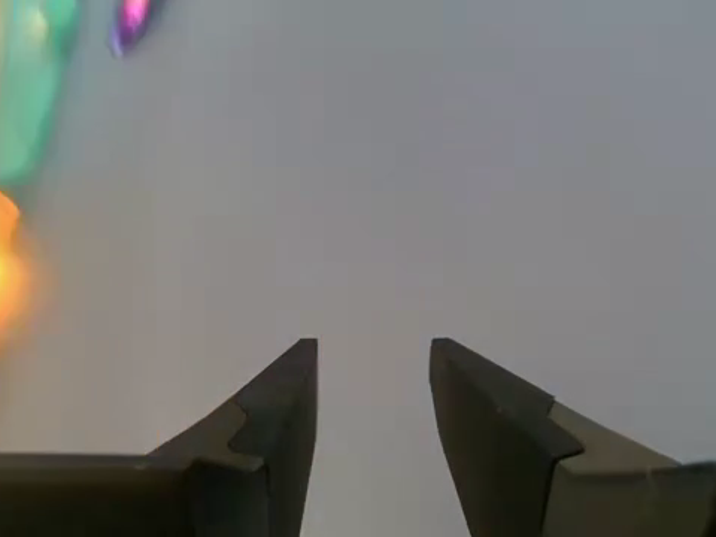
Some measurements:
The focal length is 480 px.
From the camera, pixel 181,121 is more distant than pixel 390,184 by 3 inches.
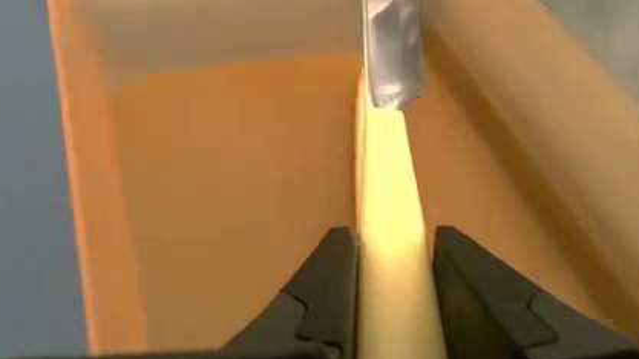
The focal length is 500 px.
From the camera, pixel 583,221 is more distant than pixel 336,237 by 4 inches.
